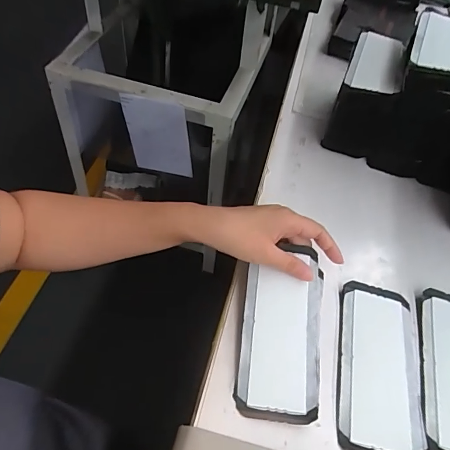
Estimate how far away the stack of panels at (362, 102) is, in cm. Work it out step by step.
Endpoints: (389, 38), (345, 155)
Real span ≈ 18.3 cm
Span in the image = √((389 - 345)² + (155 - 38)²) = 125 px
Focal length ≈ 400 px
Depth = focal length × real span / span in the image = 400 × 18.3 / 125 = 58.6 cm
